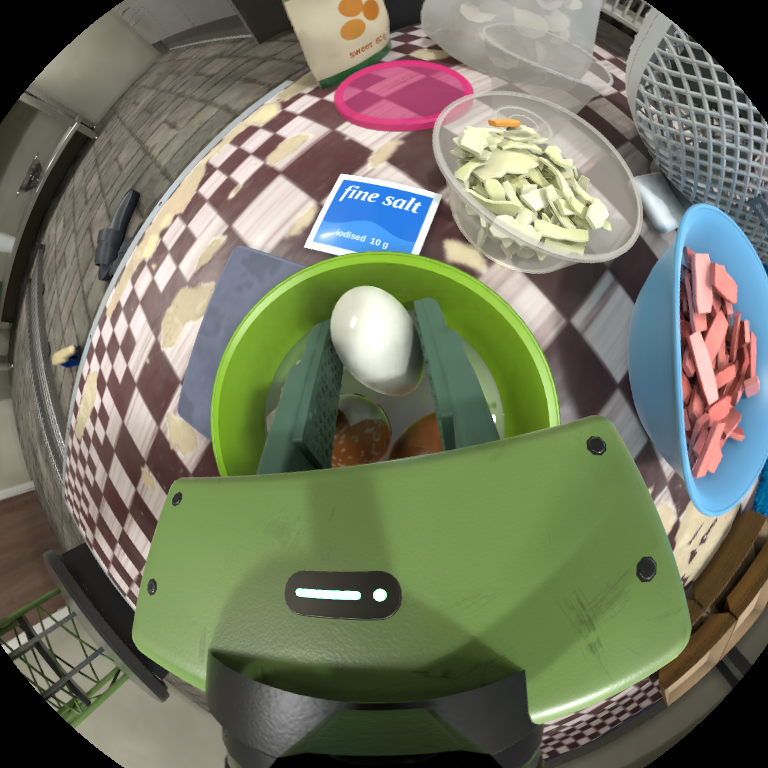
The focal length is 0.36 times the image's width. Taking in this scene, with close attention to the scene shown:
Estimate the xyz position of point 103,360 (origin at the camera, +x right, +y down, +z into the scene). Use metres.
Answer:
(-0.341, -0.029, 0.217)

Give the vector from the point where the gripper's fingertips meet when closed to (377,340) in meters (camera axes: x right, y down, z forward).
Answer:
(0.001, 0.018, -0.038)

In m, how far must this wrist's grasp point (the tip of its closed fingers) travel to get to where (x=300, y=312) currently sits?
0.045

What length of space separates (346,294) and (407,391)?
0.049 metres

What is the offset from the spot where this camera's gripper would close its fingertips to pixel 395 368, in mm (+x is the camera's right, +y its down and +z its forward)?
(8, 28, -33)

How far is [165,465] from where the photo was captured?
20.5cm

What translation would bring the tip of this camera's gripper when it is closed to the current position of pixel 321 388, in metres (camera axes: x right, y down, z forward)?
(-0.019, 0.036, -0.041)

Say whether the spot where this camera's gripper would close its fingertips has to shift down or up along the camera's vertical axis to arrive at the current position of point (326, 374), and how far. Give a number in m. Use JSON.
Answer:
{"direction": "down", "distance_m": 0.031}

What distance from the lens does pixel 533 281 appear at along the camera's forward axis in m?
0.156

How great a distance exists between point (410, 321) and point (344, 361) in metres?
0.032

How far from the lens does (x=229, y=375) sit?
14.4 cm

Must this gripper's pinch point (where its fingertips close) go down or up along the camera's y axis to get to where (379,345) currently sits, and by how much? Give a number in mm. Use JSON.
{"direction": "down", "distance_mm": 20}

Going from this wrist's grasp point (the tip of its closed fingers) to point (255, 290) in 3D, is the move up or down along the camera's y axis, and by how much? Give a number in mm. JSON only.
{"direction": "up", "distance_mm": 31}

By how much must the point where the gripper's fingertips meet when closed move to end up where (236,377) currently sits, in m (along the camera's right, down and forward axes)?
(-0.083, 0.030, 0.006)

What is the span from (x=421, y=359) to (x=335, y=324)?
39 millimetres

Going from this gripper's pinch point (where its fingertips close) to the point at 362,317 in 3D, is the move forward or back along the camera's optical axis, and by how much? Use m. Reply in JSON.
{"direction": "back", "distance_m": 0.038}

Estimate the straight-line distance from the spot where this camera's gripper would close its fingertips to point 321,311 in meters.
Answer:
0.037

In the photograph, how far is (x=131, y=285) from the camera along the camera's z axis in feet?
0.669

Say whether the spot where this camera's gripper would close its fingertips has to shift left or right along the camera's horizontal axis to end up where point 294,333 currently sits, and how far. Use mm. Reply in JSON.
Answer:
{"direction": "left", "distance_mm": 50}

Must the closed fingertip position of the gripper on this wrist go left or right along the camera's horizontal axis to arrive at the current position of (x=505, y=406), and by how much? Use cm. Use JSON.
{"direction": "right", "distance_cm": 7.3}
